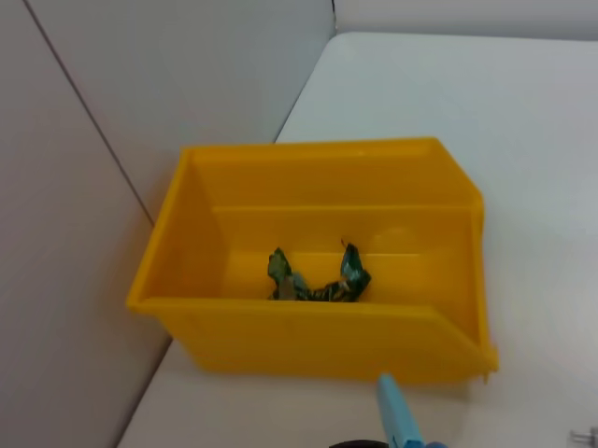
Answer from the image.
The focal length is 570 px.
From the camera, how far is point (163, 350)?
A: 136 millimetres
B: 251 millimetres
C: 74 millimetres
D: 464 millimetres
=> D
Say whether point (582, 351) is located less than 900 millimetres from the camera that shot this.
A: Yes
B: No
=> A
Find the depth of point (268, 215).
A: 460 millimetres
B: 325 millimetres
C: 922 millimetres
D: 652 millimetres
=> A
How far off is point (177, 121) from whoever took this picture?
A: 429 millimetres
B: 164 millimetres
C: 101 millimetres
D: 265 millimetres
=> A
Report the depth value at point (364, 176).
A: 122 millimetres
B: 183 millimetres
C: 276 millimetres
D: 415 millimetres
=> D
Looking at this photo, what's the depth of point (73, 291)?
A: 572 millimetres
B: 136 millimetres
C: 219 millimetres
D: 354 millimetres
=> D
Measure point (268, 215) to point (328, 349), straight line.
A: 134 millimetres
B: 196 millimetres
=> A
